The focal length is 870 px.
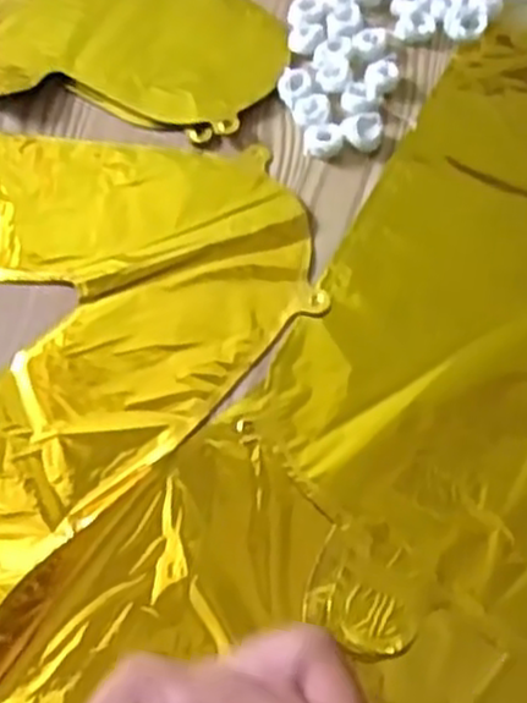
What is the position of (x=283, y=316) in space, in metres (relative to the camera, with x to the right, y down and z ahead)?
(0.010, -0.018, 0.453)

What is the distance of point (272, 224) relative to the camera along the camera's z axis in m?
0.483

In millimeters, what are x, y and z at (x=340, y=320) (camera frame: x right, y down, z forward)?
(40, -15, 449)

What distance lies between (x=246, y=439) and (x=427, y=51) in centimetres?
28.2

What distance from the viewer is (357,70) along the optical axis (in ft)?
1.755

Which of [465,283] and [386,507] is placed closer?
[386,507]

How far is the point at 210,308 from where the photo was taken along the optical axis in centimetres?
45.8

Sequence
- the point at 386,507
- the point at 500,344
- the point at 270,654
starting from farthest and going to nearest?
the point at 500,344, the point at 386,507, the point at 270,654

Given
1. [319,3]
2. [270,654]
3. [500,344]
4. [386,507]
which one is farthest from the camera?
[319,3]

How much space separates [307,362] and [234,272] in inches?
2.70

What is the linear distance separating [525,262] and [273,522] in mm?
194

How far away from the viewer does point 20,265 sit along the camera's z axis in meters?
0.483

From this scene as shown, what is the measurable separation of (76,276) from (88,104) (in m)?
0.128

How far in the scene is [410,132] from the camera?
1.684ft

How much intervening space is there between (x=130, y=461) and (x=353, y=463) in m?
0.105

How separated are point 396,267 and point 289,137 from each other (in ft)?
0.362

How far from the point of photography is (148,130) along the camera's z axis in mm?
531

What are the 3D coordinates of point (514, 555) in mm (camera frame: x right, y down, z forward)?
(111, 90, 377)

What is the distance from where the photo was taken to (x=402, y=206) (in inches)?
19.13

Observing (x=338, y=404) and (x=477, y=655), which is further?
(x=338, y=404)

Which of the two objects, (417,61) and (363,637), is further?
(417,61)

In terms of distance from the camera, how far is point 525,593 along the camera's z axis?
367 millimetres

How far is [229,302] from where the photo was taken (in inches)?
18.11
